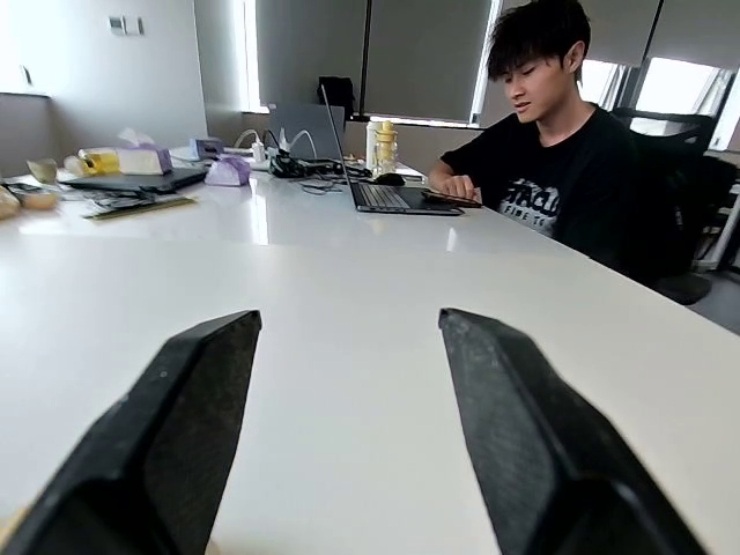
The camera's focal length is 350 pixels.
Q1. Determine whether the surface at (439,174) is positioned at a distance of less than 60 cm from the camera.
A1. No.

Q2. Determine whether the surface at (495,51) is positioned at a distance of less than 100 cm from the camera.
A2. Yes.

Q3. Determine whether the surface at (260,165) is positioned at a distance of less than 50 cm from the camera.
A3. No.

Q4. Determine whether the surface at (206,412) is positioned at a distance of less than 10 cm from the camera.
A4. Yes.

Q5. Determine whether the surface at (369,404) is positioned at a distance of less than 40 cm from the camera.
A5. Yes.

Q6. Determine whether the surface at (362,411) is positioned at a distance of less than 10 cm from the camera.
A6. No.

